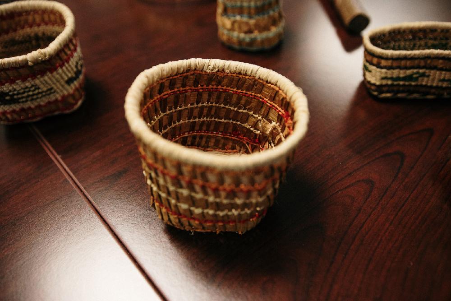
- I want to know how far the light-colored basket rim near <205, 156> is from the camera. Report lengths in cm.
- About 20.8 cm
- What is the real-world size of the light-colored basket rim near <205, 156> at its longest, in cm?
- About 8.5 cm
